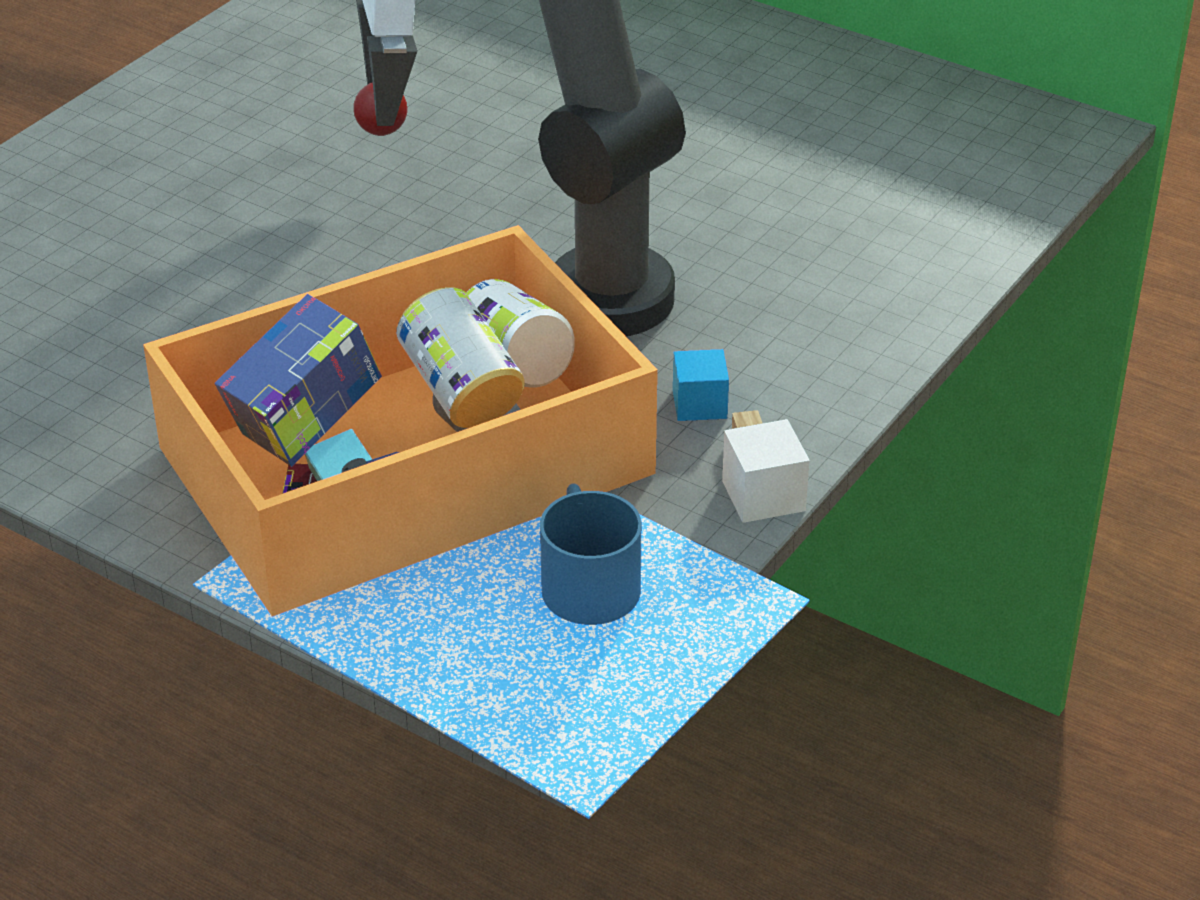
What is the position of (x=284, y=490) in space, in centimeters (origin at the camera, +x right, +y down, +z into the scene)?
(-28.0, 3.6, 204.3)

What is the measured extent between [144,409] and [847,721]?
4.299 feet

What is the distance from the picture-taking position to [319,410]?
203.3 centimetres

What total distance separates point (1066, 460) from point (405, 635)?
1.232 metres

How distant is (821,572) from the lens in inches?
129.16

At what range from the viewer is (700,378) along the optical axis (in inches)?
84.40

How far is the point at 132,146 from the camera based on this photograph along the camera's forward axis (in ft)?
8.340

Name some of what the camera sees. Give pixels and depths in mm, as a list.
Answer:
- box [299,379]: 1994 mm
- can [526,330]: 2068 mm

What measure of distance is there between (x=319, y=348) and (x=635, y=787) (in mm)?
1223

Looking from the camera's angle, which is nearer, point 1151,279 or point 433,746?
point 433,746

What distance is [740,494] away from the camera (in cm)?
205.0

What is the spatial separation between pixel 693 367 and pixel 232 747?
1231 millimetres

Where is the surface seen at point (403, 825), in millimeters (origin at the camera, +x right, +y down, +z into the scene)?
(-257, 492, 3020)

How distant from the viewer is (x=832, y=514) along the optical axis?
10.510 ft

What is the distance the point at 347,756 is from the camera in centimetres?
311.4

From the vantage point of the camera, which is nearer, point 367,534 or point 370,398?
point 367,534

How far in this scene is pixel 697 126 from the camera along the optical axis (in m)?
2.572

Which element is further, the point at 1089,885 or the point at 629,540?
the point at 1089,885
